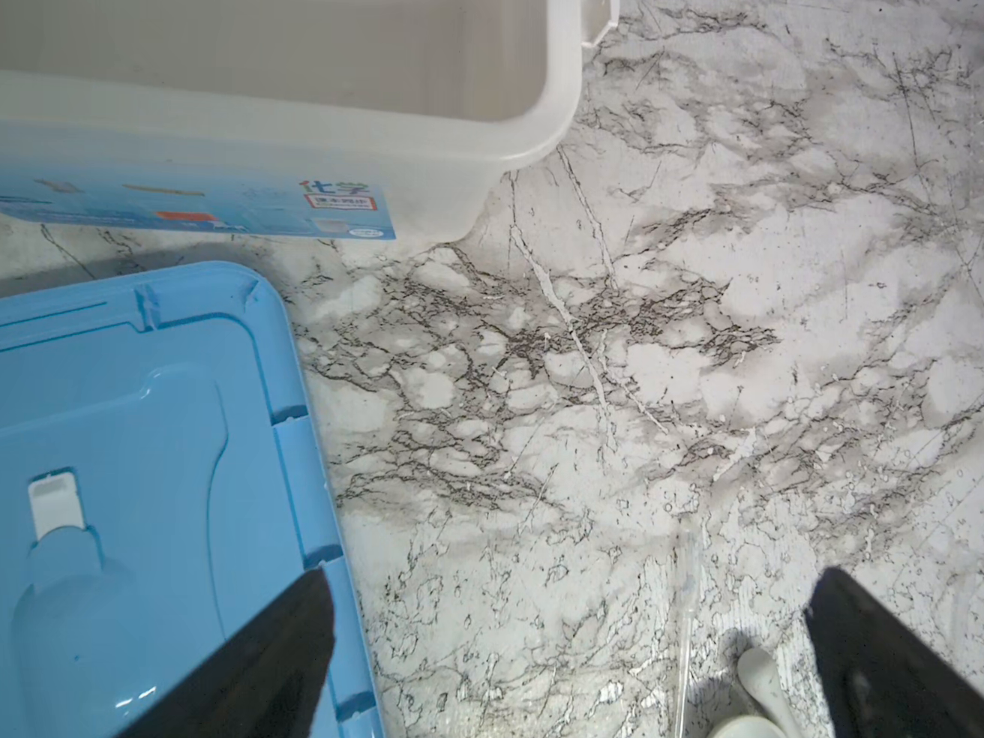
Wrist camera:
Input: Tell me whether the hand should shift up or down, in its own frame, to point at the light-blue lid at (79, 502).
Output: It's down in the gripper's frame.
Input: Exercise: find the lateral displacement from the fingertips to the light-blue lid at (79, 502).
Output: About 24.4 centimetres left.
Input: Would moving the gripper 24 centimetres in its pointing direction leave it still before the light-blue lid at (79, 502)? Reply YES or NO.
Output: NO
